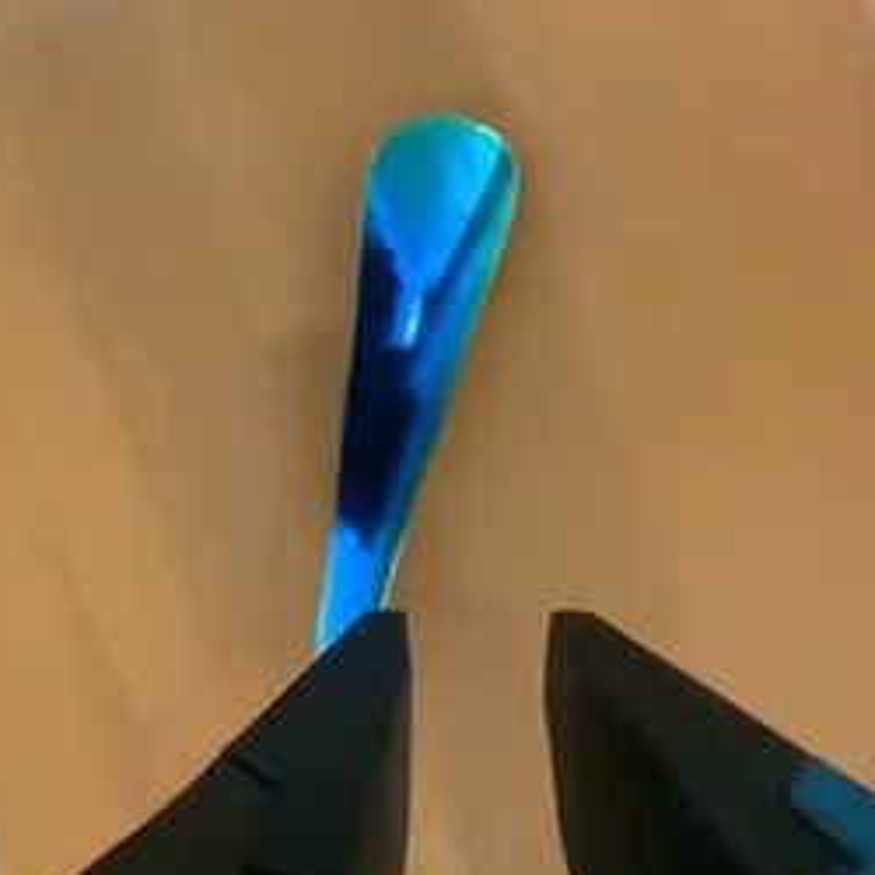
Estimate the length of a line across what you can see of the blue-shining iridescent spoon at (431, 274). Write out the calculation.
Physical size ≈ 6.0 cm
Edge pixels: (401, 553), (449, 118)
Apparent size = √((449 - 401)² + (553 - 118)²) = 438 px
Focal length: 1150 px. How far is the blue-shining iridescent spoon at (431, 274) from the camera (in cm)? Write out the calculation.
Depth = focal length · physical size / apparent size = 1150 · 6.0 / 438 = 15.8 cm
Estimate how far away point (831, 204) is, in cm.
14.2
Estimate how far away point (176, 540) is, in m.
0.174
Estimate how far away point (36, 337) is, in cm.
17.2
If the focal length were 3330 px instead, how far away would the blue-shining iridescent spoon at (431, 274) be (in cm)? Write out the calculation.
Depth = focal length · physical size / apparent size = 3330 · 6.0 / 438 = 45.6 cm
